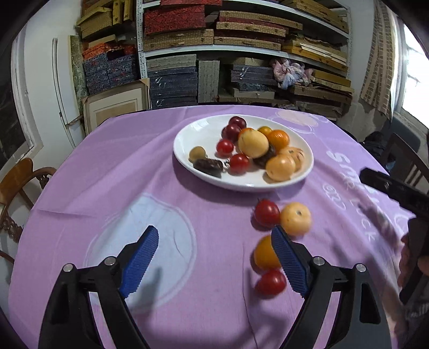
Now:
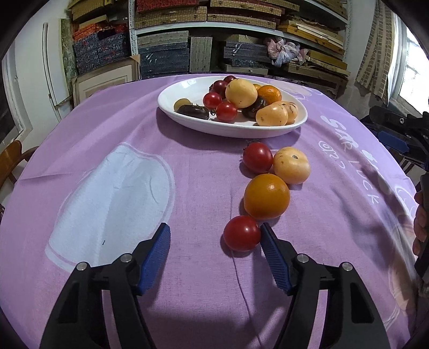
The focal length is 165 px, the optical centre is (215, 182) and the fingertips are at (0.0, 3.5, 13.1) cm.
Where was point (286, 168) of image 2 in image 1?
[291, 225]
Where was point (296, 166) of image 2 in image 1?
[299, 223]
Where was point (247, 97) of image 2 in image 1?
[258, 149]
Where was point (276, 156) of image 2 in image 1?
[283, 213]
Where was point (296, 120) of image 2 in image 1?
[303, 168]
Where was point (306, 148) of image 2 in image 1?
[310, 194]
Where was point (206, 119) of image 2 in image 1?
[221, 175]
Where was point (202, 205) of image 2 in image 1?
[219, 258]
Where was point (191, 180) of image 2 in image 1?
[209, 235]
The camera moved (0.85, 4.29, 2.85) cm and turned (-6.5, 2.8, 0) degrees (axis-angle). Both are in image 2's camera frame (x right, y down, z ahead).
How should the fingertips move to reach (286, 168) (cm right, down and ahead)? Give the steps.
In image 1: (291, 225)
Lens distortion: too large to triangulate
Depth: about 14.9 cm
Right of the camera: about 6.9 cm
Down from the camera: about -1.4 cm
Offset = (right, down, depth) - fingertips = (6.9, -1.4, 14.9) - (0.0, 3.5, 13.1) = (6.9, -4.9, 1.8) cm
If I closed now, would that point be between the fingertips? no
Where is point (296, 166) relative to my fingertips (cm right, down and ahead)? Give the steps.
In image 1: (299, 223)
Lens distortion: too large to triangulate
Depth: about 14.7 cm
Right of the camera: about 7.9 cm
Down from the camera: about -1.6 cm
Offset = (right, down, depth) - fingertips = (7.9, -1.6, 14.7) - (0.0, 3.5, 13.1) = (7.9, -5.1, 1.6) cm
If I closed now, would that point be between the fingertips? no
